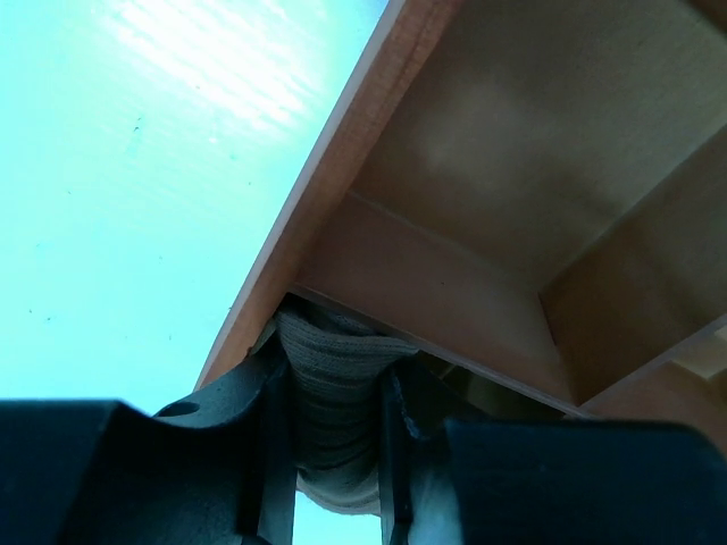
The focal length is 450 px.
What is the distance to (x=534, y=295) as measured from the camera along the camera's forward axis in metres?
0.143

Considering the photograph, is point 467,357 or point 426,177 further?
point 426,177

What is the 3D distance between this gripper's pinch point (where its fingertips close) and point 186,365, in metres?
0.088

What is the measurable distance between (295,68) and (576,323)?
10.4 cm

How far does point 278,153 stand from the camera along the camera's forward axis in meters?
0.128

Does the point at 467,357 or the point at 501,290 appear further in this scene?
the point at 501,290

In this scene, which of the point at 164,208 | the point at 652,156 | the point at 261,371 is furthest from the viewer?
the point at 164,208

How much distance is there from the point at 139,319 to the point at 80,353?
44mm

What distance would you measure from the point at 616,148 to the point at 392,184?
60 millimetres

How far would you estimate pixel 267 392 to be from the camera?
85 millimetres

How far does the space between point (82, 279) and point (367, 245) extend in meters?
0.120

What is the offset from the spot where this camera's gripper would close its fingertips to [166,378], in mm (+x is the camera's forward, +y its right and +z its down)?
(54, -84, 30)

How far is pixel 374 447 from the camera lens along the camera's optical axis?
0.032 m

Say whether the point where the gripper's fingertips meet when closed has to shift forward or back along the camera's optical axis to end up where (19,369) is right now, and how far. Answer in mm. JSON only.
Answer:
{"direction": "forward", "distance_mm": 59}

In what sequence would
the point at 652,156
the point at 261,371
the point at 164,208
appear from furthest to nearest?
the point at 164,208, the point at 652,156, the point at 261,371

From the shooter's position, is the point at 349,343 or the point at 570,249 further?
the point at 570,249

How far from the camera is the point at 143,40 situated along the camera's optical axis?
11.0cm

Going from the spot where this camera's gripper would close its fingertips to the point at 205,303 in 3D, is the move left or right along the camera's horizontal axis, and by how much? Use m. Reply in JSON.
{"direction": "left", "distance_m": 0.054}

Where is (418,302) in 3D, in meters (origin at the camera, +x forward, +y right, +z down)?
(0.109, 0.014, 0.007)

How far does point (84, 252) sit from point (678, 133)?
188 millimetres

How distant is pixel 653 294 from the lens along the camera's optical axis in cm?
11.0

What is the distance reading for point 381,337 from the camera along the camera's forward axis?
10.1 centimetres

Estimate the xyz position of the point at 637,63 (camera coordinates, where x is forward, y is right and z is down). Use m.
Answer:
(0.102, 0.064, -0.050)

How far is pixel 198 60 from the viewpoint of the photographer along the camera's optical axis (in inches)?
4.43

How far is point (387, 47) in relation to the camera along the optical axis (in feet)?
0.203

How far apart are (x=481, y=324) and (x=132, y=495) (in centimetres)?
9.8

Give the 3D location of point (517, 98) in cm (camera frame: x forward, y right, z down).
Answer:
(10.9, 3.8, -4.4)
